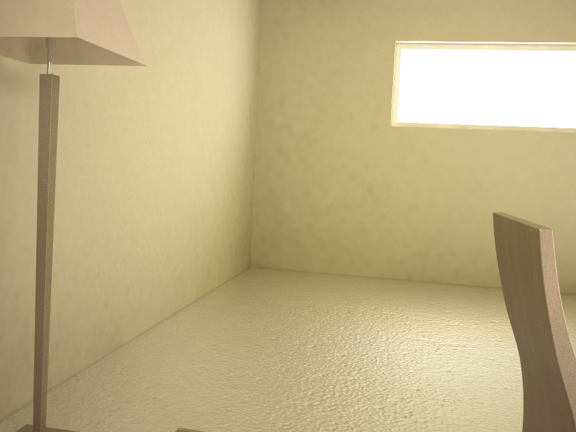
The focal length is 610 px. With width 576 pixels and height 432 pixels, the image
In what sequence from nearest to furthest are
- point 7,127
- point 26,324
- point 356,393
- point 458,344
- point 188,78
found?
1. point 7,127
2. point 26,324
3. point 356,393
4. point 458,344
5. point 188,78

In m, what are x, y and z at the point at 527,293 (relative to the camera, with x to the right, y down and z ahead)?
(0.39, 0.12, 0.98)

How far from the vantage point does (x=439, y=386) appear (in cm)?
313

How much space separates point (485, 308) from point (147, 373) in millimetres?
3041

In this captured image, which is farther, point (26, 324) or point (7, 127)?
point (26, 324)

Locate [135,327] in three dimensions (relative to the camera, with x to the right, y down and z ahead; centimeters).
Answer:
(-92, 68, 367)

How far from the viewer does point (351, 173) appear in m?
6.13

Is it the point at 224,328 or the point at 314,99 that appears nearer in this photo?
the point at 224,328

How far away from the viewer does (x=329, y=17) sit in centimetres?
606

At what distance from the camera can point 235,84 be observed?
5.40 m

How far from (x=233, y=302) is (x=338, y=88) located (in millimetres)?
2559

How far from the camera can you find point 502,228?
113 cm

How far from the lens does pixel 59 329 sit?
2845 millimetres

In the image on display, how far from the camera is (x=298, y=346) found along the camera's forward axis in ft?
12.1

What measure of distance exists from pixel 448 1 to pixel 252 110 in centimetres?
218

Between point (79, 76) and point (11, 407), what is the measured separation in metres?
1.50

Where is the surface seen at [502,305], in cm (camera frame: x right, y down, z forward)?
(182, 76, 517)

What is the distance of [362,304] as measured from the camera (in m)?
4.92

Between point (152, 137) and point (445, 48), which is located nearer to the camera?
point (152, 137)

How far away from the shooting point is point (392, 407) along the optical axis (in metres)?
2.82

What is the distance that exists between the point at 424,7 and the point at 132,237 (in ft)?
12.8

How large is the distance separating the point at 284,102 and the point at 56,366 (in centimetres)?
399

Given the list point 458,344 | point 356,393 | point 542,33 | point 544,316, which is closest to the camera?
point 544,316
